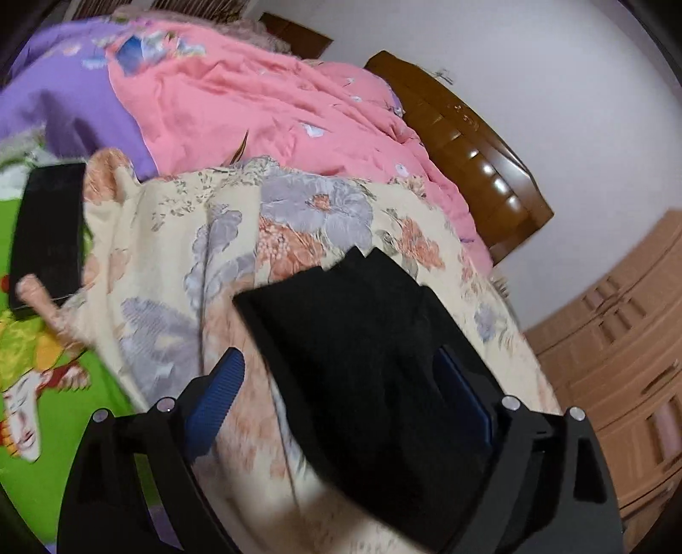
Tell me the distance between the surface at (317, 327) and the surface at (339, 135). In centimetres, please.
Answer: 57.4 centimetres
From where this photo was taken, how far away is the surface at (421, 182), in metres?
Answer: 0.655 metres
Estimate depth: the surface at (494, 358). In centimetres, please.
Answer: 33.8 centimetres
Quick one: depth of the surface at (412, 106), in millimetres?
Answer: 1524 millimetres
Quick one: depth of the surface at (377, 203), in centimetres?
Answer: 32.9 centimetres
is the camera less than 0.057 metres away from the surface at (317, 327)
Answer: no
